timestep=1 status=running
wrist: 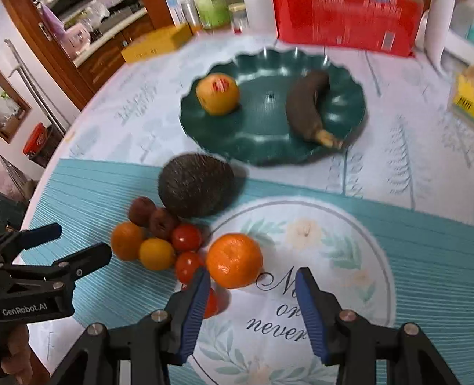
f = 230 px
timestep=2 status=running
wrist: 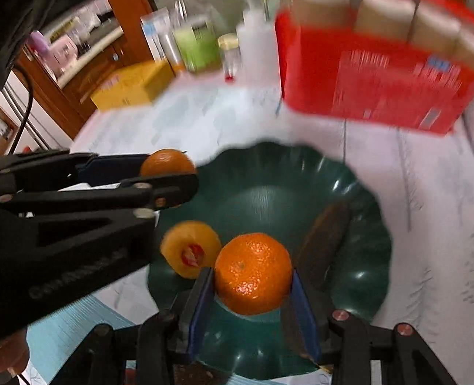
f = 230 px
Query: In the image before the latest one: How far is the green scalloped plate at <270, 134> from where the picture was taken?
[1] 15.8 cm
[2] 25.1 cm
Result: 2
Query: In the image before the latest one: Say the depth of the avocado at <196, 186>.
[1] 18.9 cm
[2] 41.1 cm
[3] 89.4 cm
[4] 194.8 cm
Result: 1
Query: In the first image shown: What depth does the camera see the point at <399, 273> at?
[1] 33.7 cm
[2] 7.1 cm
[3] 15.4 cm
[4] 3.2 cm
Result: 3
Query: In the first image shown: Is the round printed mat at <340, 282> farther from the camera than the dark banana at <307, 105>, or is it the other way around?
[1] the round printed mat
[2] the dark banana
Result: 2
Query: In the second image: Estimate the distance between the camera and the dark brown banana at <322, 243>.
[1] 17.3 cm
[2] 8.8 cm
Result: 1
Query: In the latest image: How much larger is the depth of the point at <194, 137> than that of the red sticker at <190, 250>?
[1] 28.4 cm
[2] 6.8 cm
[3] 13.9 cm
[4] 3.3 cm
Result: 3
